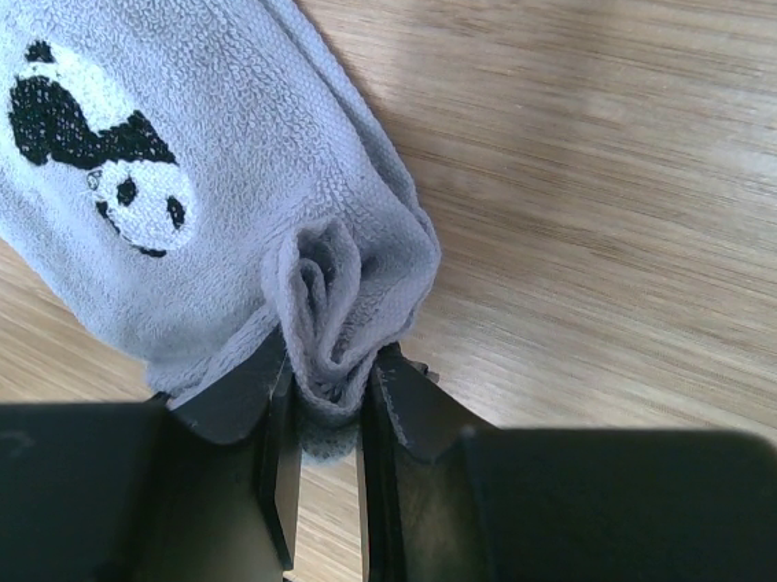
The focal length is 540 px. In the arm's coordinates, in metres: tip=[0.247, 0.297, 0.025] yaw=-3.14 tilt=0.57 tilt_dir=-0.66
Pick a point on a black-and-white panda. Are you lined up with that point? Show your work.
Black-and-white panda: at (103, 159)
Going straight down, the gripper lands at: (349, 303)
Offset right in the image ≈ -0.069 m
Offset up in the image ≈ 0.038 m
Image right, in the arm's axes = (cos(yaw), sin(yaw)) = (cos(-3.14), sin(-3.14)) = (-1.000, -0.002)
Image up, in the arm's axes = (-sin(yaw), cos(yaw)) = (0.002, -1.000)
Move = offset right × image right + offset up × image up = -0.069 × (-1.000, -0.002) + 0.038 × (0.002, -1.000) = (0.069, -0.038) m
Goal = tip + move = (0.247, 0.297) + (0.069, -0.038) = (0.316, 0.259) m
Distance to move = √(0.069² + (-0.038)²) = 0.079 m
Lined up (within 0.02 m)? 0.079 ≥ 0.02, so no
